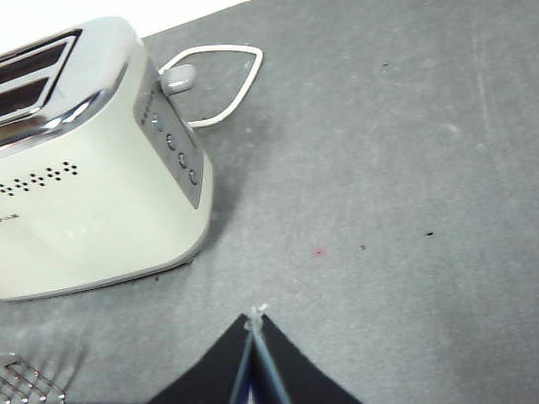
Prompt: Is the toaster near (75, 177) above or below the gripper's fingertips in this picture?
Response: Above.

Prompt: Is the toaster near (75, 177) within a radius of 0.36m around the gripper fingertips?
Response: Yes.

